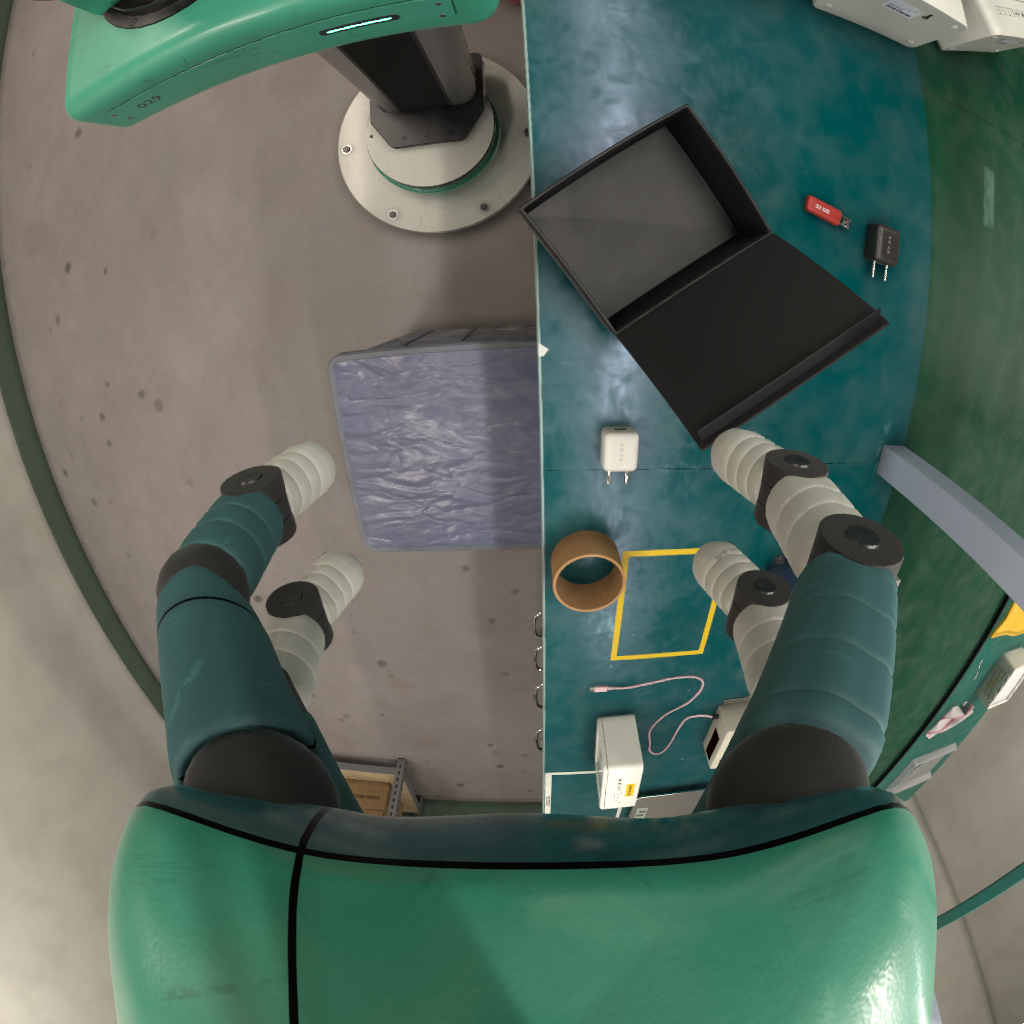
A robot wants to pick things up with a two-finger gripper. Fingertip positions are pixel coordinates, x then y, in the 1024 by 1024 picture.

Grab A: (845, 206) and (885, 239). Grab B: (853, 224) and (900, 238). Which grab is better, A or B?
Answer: B

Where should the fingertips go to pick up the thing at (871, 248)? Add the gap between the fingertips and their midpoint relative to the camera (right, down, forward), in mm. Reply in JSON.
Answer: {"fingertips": [[866, 215], [884, 286]], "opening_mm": 83, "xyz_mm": [394, -282, 363]}

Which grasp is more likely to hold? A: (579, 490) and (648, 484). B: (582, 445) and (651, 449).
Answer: B

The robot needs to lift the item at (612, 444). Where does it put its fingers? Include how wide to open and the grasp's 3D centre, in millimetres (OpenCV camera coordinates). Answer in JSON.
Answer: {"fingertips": [[591, 448], [644, 446]], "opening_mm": 57, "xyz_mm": [110, -68, 493]}

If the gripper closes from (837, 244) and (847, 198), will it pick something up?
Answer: Yes

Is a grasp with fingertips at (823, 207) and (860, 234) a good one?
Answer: No

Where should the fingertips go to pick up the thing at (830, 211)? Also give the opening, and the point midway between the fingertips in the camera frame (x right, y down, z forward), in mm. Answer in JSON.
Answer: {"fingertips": [[823, 231], [830, 195]], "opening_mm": 43, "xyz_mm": [324, -307, 355]}

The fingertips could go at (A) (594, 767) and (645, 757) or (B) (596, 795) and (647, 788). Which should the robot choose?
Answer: A

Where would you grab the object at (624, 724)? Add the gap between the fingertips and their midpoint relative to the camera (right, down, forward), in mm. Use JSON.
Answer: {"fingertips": [[593, 774], [646, 758]], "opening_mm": 89, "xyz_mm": [169, 402, 676]}

